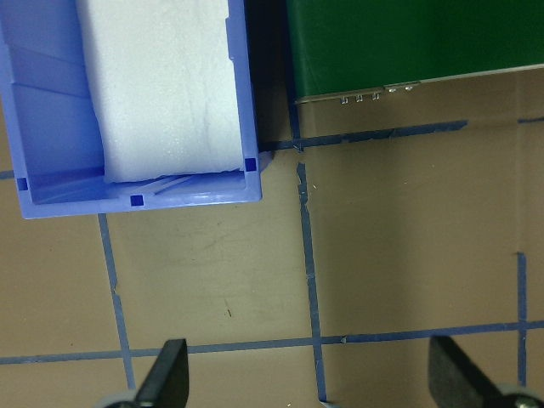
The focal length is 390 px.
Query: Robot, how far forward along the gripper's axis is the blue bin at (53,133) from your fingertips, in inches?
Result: 8.2 inches
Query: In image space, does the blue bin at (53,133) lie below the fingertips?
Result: no
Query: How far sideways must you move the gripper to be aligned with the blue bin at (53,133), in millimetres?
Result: left: 214 millimetres
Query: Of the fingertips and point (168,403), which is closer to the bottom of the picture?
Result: point (168,403)
